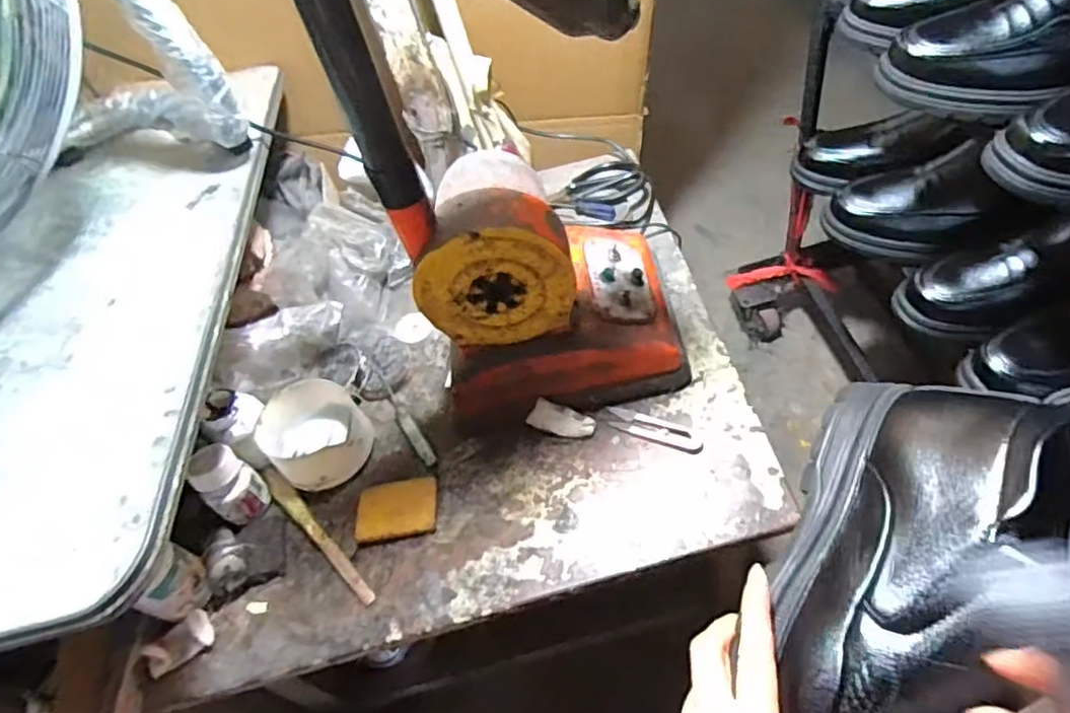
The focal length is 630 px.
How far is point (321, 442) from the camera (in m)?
0.575
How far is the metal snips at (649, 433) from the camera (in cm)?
60.2
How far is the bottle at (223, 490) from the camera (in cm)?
56.6
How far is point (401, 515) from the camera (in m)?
0.565
